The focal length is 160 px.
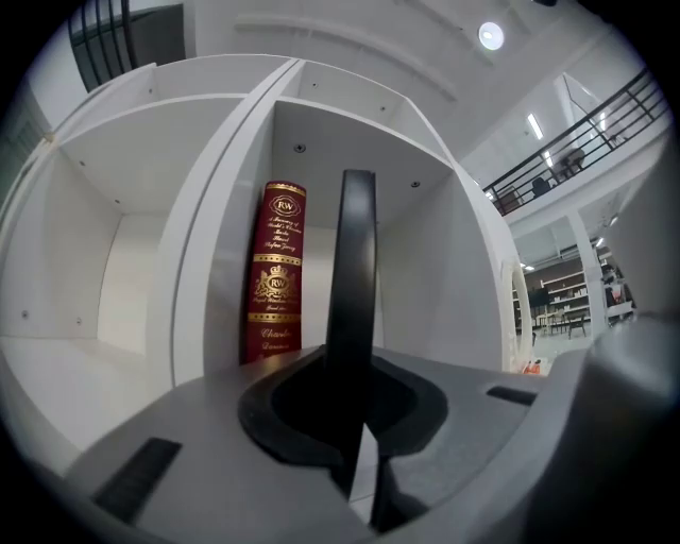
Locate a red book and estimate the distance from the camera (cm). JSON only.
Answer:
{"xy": [276, 271], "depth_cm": 12.5}

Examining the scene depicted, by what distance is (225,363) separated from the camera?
0.076 m

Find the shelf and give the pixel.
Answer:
(97, 372)

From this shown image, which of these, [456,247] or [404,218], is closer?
[456,247]

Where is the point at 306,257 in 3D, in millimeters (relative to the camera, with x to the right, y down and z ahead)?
(-68, -26, 327)

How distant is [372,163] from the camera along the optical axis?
19.6 cm

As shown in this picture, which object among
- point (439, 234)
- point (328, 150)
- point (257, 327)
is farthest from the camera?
point (439, 234)

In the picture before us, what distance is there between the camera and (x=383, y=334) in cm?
34.1

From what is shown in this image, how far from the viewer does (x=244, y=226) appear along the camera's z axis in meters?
0.112

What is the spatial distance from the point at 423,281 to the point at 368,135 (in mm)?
232

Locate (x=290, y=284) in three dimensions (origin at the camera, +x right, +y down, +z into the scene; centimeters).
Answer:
(-4.0, 1.2, 12.8)

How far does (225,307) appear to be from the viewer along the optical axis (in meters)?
0.082

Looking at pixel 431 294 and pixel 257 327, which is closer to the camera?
pixel 257 327

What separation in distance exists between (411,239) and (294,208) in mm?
226

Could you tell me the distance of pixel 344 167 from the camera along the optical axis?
204mm

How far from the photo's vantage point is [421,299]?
25.5 cm

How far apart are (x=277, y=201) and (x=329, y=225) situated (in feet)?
0.707

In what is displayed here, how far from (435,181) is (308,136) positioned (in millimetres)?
202

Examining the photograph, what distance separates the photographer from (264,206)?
0.140 metres
